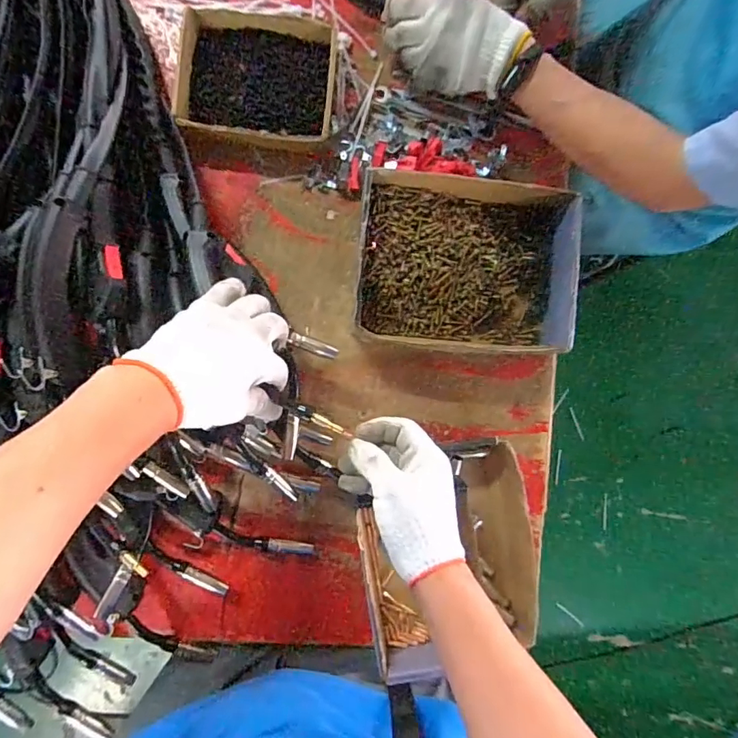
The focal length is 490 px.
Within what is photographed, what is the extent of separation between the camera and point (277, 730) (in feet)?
1.379

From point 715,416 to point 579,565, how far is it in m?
0.601

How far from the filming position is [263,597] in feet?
1.954

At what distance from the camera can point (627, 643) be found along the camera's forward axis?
1.425 meters

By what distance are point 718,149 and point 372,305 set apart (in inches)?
14.73

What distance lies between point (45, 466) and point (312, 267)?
1.263 feet

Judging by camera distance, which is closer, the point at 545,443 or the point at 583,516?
the point at 545,443

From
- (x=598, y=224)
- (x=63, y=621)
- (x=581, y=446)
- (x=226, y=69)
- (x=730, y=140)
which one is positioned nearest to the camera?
(x=730, y=140)

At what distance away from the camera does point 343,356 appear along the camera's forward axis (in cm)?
59.2

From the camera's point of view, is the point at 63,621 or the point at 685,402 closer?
the point at 63,621

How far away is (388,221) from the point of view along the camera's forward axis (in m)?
0.577

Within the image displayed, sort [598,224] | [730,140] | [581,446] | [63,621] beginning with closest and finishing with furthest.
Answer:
[730,140]
[63,621]
[598,224]
[581,446]

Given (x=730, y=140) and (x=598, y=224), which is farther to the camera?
(x=598, y=224)

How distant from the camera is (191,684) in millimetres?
573

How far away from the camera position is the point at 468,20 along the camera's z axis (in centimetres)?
53.0

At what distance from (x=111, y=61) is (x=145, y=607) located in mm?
599

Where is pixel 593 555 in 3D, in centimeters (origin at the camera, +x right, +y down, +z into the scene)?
(65.6, 54.7, 144.3)

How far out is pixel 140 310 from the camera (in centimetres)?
47.0

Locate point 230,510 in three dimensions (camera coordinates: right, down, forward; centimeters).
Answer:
(-16.5, 16.9, 58.9)

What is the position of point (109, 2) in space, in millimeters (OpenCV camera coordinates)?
(-280, -395, 531)

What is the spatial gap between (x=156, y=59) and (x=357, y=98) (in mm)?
248

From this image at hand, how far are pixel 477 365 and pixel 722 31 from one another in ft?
1.381

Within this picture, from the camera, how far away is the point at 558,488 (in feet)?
4.792
